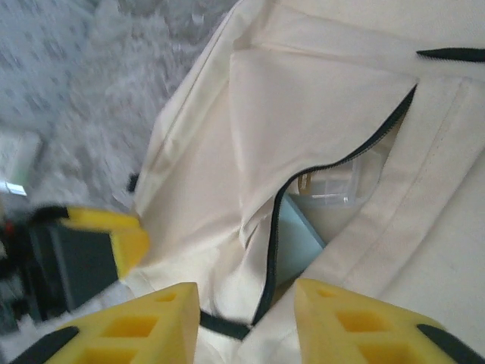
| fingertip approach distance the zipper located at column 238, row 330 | 4.9cm. |
